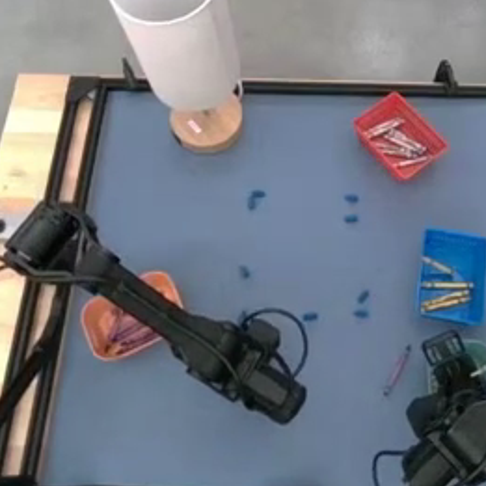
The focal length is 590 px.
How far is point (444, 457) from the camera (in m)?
0.694
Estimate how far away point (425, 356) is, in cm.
82.8
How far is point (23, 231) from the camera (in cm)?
68.4
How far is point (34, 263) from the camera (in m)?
0.675
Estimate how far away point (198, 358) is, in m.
0.717
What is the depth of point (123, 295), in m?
0.678
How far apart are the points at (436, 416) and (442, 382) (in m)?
0.052
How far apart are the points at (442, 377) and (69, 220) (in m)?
0.540
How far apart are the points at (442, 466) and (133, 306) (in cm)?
41.0
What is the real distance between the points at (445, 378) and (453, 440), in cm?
18.6
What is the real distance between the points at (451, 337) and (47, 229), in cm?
54.1
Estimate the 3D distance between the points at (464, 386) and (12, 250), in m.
0.593
